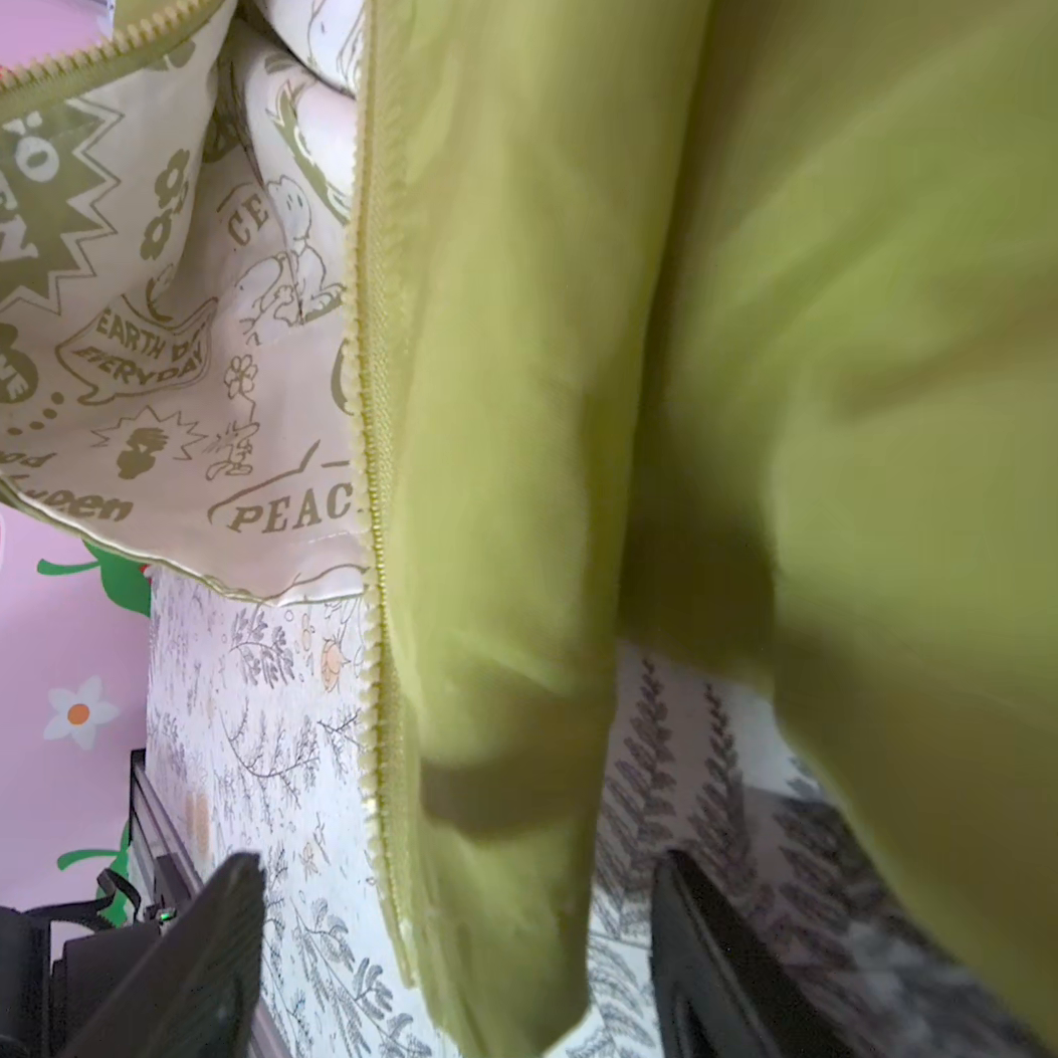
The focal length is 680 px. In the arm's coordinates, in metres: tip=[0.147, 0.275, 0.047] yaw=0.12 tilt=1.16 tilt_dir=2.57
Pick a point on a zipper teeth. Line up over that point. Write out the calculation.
Zipper teeth: pixel (170, 17)
Going straight down, the gripper lands at: (449, 895)
Gap right in the image: about -0.068 m
Gap up in the image: about 0.169 m
Image right, in the arm's axes = (cos(yaw), sin(yaw)) = (cos(0.12), sin(0.12)) = (0.993, 0.120)
Image up, in the arm's axes = (-sin(yaw), cos(yaw)) = (-0.120, 0.993)
Move = gap right * image right + gap up * image up = -0.068 * (0.993, 0.120) + 0.169 * (-0.120, 0.993) = (-0.088, 0.160) m
Target = tip + move = (0.147, 0.275) + (-0.088, 0.160) = (0.059, 0.435) m
Length of the move = sqrt((-0.088)^2 + 0.160^2) = 0.183 m
Lined up already (within 0.02 m)? 0.183 >= 0.02, so no
